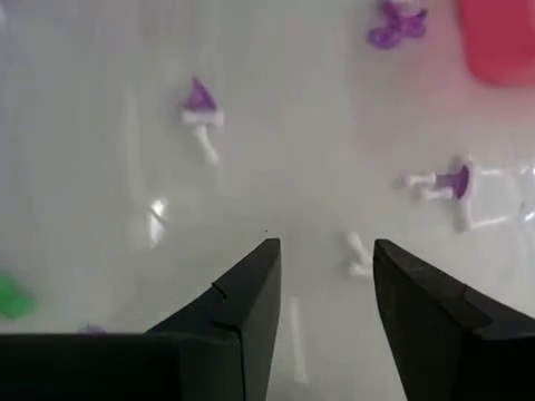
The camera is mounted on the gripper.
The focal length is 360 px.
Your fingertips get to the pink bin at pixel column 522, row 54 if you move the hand thirteen centimetres to the right, six centimetres up and fifteen centimetres forward.
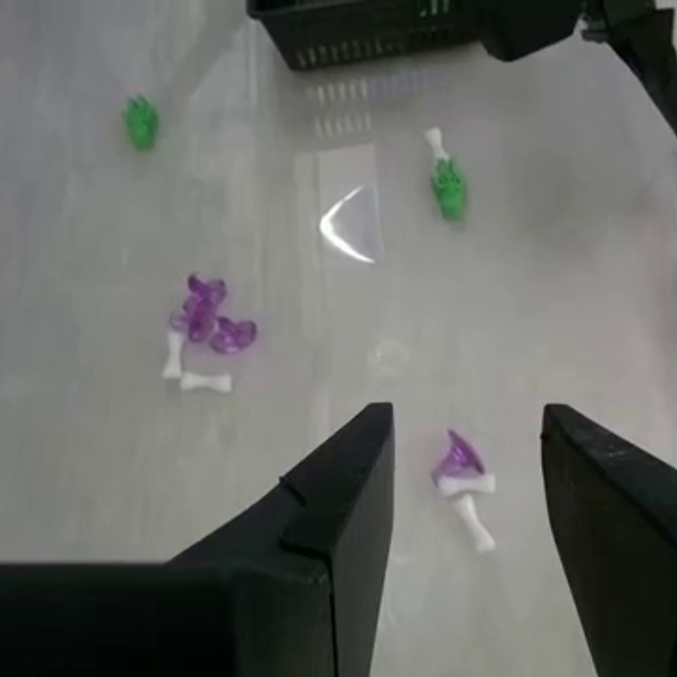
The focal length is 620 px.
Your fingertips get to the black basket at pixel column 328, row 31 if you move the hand seven centimetres to the left, ten centimetres up and thirty centimetres forward.
